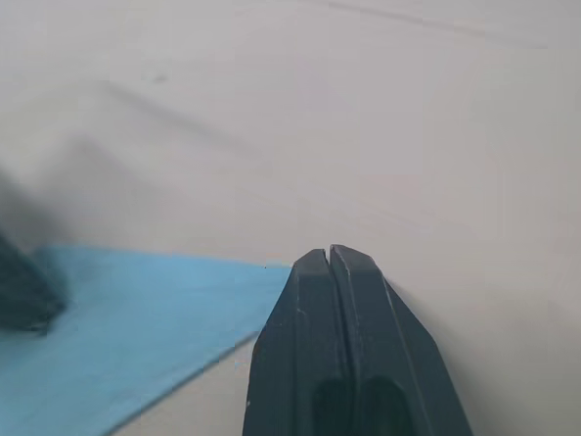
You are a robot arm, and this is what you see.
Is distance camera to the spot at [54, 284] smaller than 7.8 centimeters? no
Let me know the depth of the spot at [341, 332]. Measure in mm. approximately 64 millimeters
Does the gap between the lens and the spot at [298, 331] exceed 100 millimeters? no
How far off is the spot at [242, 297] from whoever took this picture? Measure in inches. approximately 3.9 inches
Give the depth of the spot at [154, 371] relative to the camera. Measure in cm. approximately 8.8 centimeters
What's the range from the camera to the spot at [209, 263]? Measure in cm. approximately 10.7 centimeters
